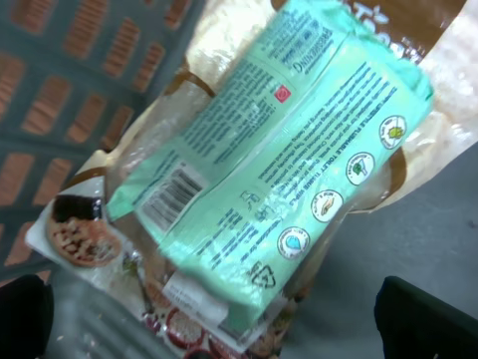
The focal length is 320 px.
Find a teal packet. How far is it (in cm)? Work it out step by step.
Position in the image: (236, 194)
Edges: (177, 265), (381, 42)
Span in pixels = √((381 − 177)² + (265 − 42)²) = 302 px
Physical span ≈ 12.2 cm
Depth = focal length × physical span ÷ span in pixels = 320 × 12.2 ÷ 302 = 12.9 cm
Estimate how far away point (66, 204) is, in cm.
17.0
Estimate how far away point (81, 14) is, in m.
0.123
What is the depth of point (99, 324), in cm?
20.7
